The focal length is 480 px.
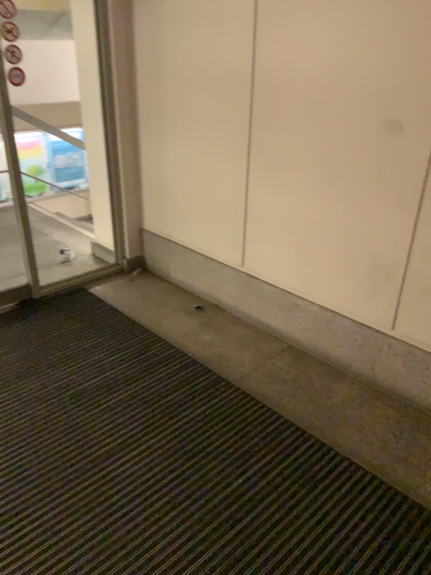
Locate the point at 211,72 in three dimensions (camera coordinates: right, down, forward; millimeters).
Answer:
(-18, -1075, 2449)

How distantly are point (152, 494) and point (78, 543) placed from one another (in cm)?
29

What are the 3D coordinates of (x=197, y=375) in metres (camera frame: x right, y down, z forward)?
(-0.08, 0.46, 2.35)

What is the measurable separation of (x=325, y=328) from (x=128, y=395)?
3.35ft

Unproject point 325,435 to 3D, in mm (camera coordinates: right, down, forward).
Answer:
(462, 643, 1984)

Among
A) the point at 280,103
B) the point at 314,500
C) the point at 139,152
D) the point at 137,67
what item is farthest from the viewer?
the point at 139,152

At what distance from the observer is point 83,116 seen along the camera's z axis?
326 centimetres

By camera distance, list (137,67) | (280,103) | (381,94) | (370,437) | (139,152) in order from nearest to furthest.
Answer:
(381,94), (370,437), (280,103), (137,67), (139,152)

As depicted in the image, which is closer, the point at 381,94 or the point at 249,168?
the point at 381,94

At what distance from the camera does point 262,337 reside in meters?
2.65

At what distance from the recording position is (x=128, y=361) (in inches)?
96.1

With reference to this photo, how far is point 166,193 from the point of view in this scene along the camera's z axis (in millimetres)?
3029

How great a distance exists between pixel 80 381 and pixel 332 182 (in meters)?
1.50

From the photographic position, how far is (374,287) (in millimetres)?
2131

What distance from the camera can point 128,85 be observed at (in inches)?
114

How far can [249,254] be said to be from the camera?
2.66 metres

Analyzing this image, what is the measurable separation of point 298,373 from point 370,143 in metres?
1.12

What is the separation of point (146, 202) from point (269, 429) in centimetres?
180

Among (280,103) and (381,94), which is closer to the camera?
(381,94)

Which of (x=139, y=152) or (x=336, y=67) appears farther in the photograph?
(x=139, y=152)

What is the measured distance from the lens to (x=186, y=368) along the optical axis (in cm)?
240

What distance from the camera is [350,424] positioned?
2037mm

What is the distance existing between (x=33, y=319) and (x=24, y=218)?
60cm
